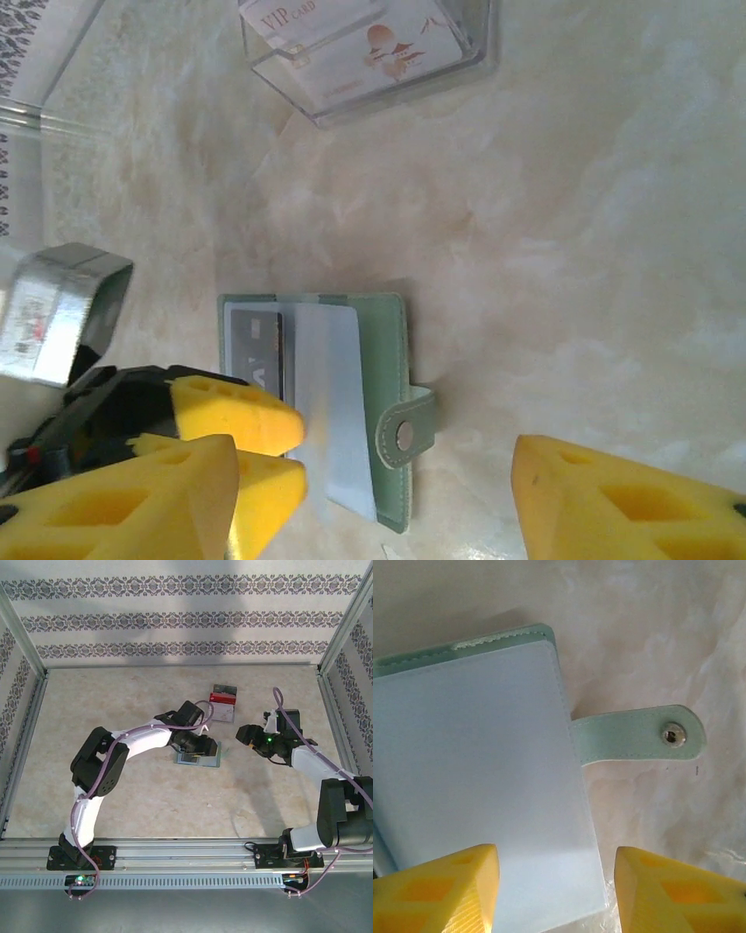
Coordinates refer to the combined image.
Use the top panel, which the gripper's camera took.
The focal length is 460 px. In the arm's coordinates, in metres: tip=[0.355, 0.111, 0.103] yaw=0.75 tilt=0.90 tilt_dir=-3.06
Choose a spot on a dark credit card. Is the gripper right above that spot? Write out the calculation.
Dark credit card: at (257, 346)
Spot straight below the gripper: (559, 395)
Offset right in the picture ≈ -0.167 m
Offset up in the picture ≈ 0.009 m
Picture right, in the arm's axes = (cos(yaw), sin(yaw)) = (cos(0.75), sin(0.75)) = (0.732, 0.682)
Picture up, in the arm's axes = (-sin(yaw), cos(yaw)) = (-0.682, 0.732)
Move = offset right · picture right + offset up · picture up = -0.167 · (0.732, 0.682) + 0.009 · (-0.682, 0.732) = (-0.128, -0.107) m
Goal = tip + move = (0.355, 0.111) + (-0.128, -0.107) = (0.227, 0.004) m
Length of the move = √((-0.128)² + (-0.107)²) = 0.167 m
Lined up (within 0.02 m)? 0.167 ≥ 0.02, so no
